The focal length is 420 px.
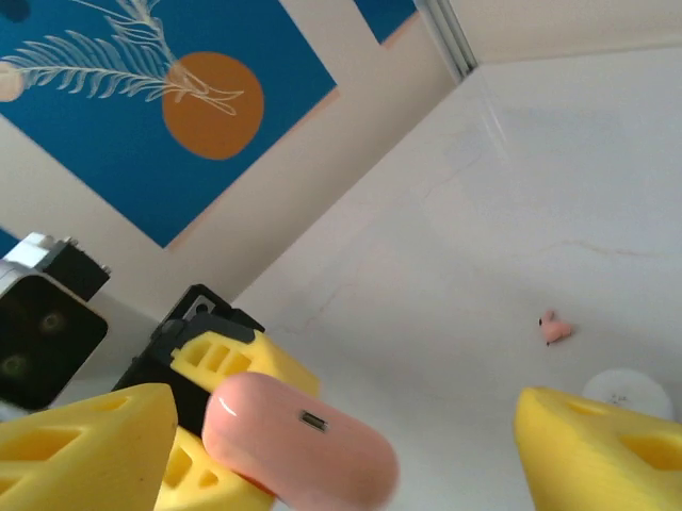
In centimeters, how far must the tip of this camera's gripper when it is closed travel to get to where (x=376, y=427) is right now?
31.1

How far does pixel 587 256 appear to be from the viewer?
1.202 feet

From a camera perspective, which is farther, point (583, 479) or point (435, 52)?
point (435, 52)

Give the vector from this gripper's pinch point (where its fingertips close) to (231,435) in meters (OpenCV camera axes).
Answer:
(-0.030, 0.015, 0.019)

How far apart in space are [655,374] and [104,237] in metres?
0.70

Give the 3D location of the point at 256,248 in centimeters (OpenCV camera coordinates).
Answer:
(-15.1, -1.3, 76.6)

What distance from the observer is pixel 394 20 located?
2.433 feet

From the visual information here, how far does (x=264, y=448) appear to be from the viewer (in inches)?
4.42

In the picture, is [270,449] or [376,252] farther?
[376,252]

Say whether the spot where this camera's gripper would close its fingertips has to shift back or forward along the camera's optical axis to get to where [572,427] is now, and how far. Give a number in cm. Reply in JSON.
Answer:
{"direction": "back", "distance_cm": 2.2}

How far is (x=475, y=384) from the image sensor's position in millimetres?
347

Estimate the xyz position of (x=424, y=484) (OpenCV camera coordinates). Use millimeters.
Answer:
(66, 176, 318)

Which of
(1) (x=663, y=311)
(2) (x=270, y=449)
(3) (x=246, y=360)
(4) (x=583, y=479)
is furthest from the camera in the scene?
(1) (x=663, y=311)

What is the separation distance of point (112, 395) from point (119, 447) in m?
0.01

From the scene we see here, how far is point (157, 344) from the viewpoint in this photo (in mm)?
181

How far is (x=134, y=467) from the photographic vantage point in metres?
0.08

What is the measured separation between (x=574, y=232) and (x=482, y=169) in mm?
180

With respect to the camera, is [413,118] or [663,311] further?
[413,118]

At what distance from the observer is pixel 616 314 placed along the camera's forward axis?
0.32 metres

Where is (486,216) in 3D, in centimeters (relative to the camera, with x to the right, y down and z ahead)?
(16.9, -4.4, 47.8)

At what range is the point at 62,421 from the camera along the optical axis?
7.2 cm

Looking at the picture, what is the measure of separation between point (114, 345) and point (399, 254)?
38.5 centimetres

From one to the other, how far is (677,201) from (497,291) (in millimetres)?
164

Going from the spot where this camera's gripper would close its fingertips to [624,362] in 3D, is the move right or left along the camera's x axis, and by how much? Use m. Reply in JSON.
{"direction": "right", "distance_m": 0.200}

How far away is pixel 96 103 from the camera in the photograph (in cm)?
59.2

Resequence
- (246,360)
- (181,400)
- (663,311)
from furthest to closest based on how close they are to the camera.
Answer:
(663,311)
(181,400)
(246,360)

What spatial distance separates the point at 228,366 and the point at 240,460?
0.04 m
